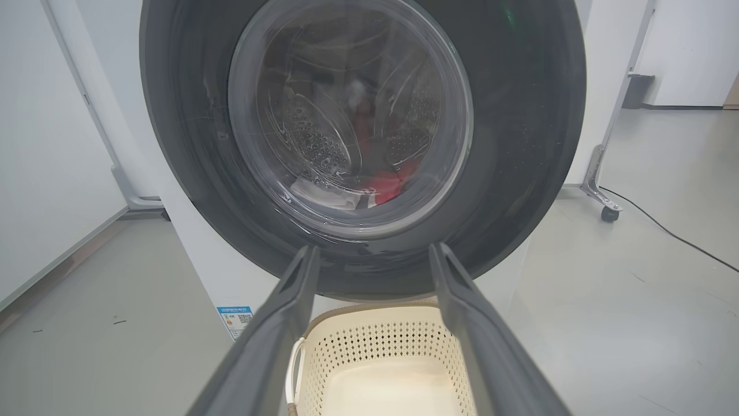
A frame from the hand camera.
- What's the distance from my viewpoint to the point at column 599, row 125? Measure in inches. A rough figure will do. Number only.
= 35
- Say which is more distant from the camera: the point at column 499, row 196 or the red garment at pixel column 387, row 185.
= red garment at pixel column 387, row 185
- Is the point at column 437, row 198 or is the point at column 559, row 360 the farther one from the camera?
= point at column 559, row 360
